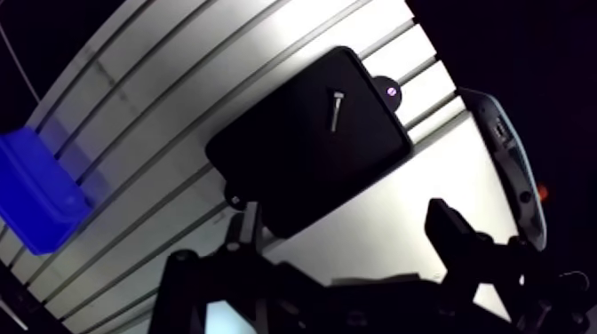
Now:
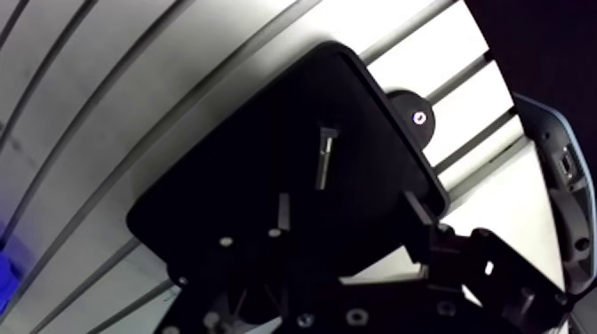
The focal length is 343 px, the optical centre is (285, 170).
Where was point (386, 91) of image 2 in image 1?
[372, 76]
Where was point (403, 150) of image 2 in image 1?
[382, 112]
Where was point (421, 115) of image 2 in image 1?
[393, 90]
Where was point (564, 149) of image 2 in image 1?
[497, 119]
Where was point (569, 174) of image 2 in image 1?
[503, 137]
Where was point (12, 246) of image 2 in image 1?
[92, 181]
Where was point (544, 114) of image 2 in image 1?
[480, 96]
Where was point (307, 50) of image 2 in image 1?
[327, 51]
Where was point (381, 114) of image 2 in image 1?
[368, 88]
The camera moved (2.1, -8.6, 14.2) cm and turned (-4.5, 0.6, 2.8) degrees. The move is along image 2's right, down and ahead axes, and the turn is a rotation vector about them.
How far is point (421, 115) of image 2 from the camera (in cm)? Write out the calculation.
Same point in image 1: (393, 90)
Lens distortion: too large to triangulate
Depth ≈ 20.7 cm
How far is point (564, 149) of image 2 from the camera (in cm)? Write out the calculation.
Same point in image 1: (497, 119)
Lens distortion: too large to triangulate
Depth ≈ 21.3 cm
